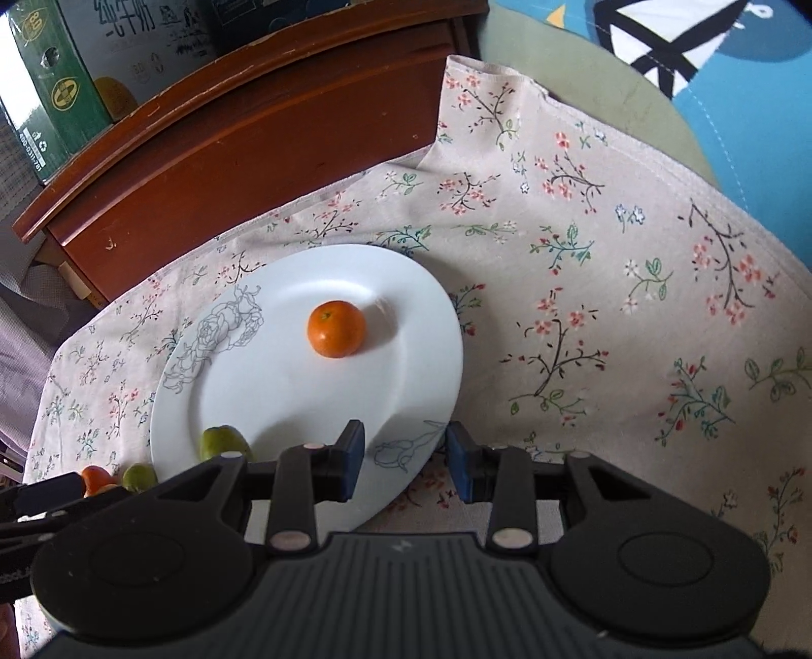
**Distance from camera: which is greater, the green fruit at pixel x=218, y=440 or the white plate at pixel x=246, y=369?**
The white plate.

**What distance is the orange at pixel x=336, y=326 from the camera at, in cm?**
19.9 centimeters.

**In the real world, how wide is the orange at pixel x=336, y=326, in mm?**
33 millimeters.

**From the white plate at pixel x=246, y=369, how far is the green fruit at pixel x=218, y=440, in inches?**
2.9 inches.

